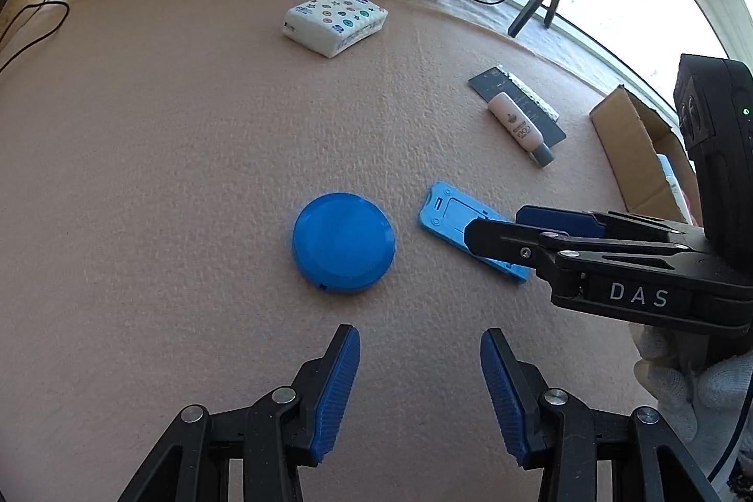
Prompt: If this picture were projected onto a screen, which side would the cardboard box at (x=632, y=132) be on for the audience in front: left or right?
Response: right

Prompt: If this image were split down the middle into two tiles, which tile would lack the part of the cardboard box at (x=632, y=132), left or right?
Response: left

